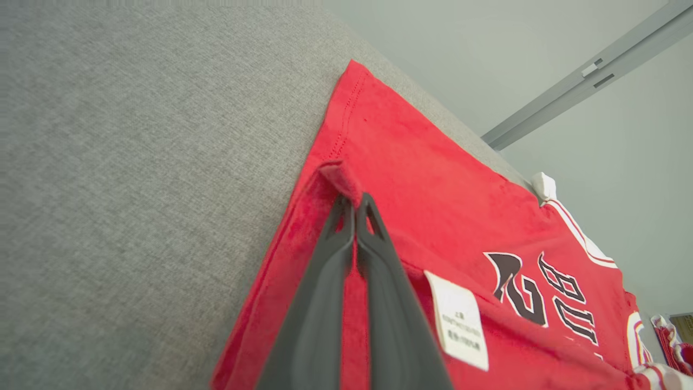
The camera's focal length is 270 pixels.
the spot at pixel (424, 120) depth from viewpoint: 0.235 m.
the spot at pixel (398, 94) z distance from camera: 0.231 m.
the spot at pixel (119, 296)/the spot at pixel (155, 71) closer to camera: The spot at pixel (119, 296).
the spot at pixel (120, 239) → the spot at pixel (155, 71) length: 0.091 m.
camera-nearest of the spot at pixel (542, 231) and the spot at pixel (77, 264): The spot at pixel (77, 264).
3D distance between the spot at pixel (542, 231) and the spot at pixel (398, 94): 0.200 m.
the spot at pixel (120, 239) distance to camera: 0.096 m.
